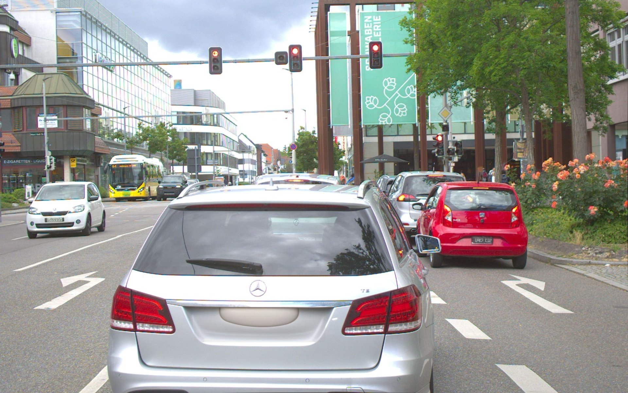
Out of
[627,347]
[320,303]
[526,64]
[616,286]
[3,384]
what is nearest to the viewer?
[320,303]

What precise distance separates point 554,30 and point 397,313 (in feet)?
89.8

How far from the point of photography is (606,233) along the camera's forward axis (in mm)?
22355

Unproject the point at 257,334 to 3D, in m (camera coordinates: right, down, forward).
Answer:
(-0.28, 0.71, 5.69)

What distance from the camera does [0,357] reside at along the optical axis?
944 cm

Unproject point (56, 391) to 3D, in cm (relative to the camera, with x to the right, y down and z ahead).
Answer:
(-181, 140, 796)

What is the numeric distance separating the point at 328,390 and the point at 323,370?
0.35 feet

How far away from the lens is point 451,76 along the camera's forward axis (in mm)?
34636

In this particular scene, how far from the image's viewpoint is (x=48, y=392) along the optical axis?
7.97 metres

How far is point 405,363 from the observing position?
5704 mm

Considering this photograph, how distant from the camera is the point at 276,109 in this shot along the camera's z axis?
241 ft

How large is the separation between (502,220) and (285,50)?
988 inches

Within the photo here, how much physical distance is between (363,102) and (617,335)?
62093 millimetres

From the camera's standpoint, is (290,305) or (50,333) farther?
(50,333)

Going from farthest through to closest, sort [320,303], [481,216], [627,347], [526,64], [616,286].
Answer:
[526,64]
[481,216]
[616,286]
[627,347]
[320,303]

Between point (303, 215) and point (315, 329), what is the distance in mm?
699

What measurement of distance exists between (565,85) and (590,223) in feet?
33.4

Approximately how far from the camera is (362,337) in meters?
5.68

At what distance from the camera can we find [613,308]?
13565mm

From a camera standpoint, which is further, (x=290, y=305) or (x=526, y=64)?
(x=526, y=64)

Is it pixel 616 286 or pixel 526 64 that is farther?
pixel 526 64

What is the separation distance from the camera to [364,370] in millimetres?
5646

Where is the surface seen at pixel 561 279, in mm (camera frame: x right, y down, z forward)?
(3806, 1325, 17125)
